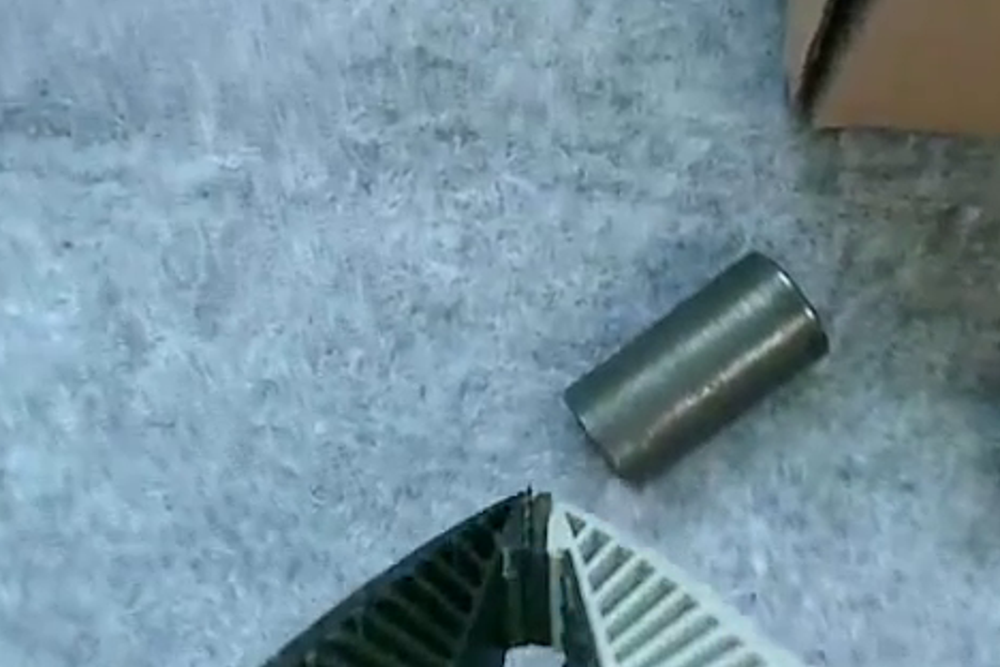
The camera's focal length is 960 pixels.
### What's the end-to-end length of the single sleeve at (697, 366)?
33 mm

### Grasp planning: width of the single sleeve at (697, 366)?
16 mm

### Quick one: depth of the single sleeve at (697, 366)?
125 mm

